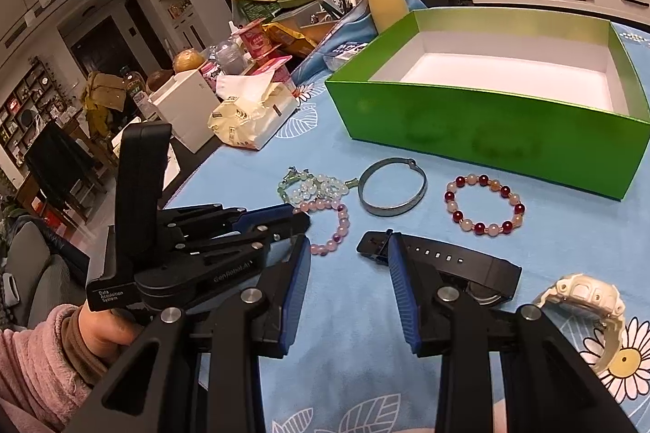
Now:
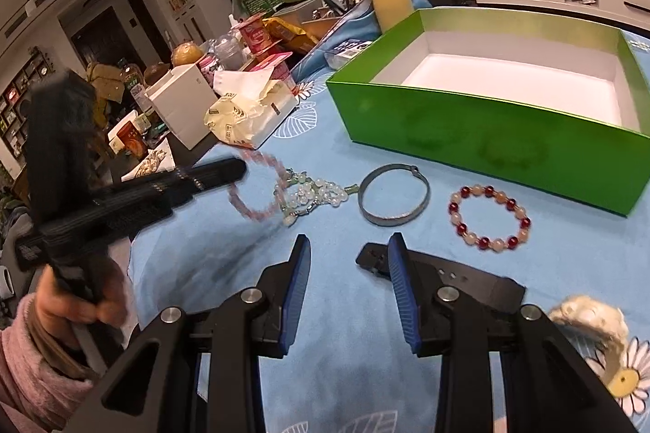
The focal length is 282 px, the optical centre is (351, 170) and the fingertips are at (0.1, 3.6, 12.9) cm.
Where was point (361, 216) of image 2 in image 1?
[361, 208]
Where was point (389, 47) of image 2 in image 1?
[385, 47]
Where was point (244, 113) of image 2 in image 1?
[247, 115]
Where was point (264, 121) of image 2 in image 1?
[266, 122]
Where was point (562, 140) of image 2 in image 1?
[555, 128]
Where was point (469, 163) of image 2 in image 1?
[463, 154]
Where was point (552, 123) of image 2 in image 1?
[545, 112]
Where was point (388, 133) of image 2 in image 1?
[387, 130]
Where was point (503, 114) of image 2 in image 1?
[498, 106]
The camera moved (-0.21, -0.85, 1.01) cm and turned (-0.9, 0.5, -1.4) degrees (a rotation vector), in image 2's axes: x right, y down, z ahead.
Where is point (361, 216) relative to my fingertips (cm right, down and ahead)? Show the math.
Same point in image 1: (361, 208)
Lens distortion: small
With the camera's turn undone = (361, 208) rotated by (0.9, -0.5, 1.4) degrees = (358, 204)
Disparity in y = 204 − 216 = -12 px
Pixels from centre = 204 − 170 = 34 px
Depth = (focal length × move down − pixels from centre × move ahead) ÷ disparity = (282 × (-0.85) − 34 × 1.01) ÷ (-12) = (-239.7 − 34.34) ÷ (-12) = -274.04 ÷ (-12) = 22.8 cm
Right of the camera = (x − centre x) × depth ÷ focal length = (361 − 351) × 22.8 ÷ 282 = 0.8 cm
Down from the camera = (y − centre y) × depth ÷ focal length = (216 − 170) × 22.8 ÷ 282 = 3.7 cm
From the fingertips = (right, down, depth) − fingertips = (0.8, 3.7, 22.8) − (0.1, 3.6, 12.9) = (0.7, 0.1, 9.9) cm
Would closing now pinch that exact spot? no
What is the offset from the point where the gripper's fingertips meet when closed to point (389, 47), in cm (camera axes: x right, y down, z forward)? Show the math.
Same point in image 1: (385, 47)
Lens distortion: small
With the camera's turn undone = (385, 47) rotated by (0.9, -0.5, 1.4) degrees = (386, 43)
Disparity in y = 43 − 47 = -4 px, too small to triangulate
Depth ≈ 30.6 cm
Right of the camera ≈ 4.4 cm
Down from the camera ≈ -14.4 cm
From the fingertips = (right, down, depth) − fingertips = (4.4, -14.4, 30.6) − (0.1, 3.6, 12.9) = (4.3, -18.0, 17.7) cm
Would closing now pinch that exact spot? no
